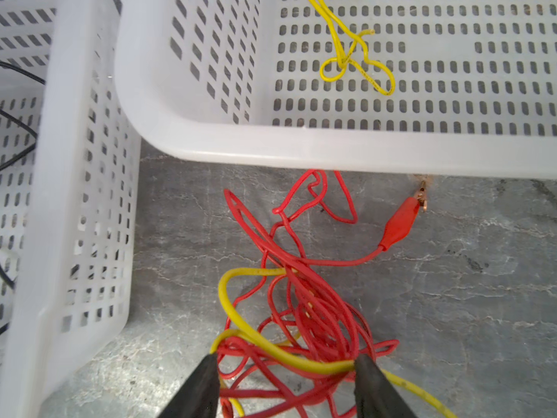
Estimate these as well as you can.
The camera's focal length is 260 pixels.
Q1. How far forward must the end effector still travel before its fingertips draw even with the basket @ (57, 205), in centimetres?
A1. 2.2

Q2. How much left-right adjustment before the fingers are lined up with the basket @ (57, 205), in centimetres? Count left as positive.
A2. +7.9

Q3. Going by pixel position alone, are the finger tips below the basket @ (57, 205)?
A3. yes

